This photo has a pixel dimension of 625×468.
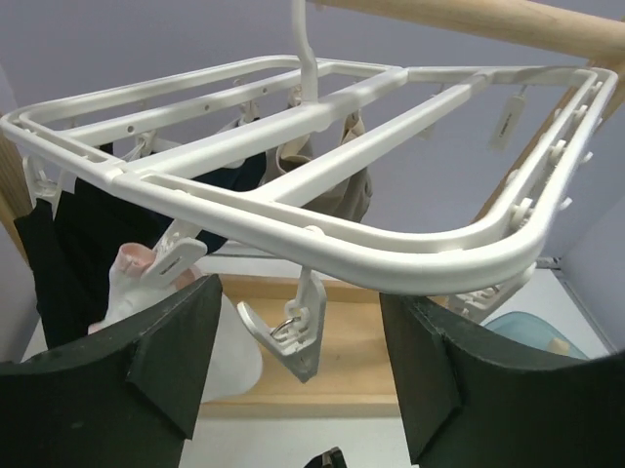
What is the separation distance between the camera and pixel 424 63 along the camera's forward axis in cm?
60.2

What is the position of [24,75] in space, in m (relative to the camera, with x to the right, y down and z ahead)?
(-0.422, -0.239, 0.550)

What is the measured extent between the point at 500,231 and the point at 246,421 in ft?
1.805

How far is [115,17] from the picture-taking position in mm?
513

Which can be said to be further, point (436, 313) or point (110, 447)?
point (436, 313)

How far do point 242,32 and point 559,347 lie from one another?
2.501 ft

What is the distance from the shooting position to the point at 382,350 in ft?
2.320

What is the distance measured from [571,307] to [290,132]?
91.6 cm

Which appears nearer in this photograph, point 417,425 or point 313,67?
point 417,425

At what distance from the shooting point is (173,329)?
0.099 metres

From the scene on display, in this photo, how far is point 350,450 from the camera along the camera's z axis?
0.573 metres

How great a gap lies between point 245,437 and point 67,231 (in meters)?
0.406

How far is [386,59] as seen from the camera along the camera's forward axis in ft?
1.941

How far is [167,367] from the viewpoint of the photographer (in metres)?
0.096

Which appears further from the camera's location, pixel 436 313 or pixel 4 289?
pixel 4 289

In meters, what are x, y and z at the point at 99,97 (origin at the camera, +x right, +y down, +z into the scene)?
(-0.168, -0.110, 0.294)

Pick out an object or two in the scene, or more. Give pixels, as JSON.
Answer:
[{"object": "clip", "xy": [298, 336]}]

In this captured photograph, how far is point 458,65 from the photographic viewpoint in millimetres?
608
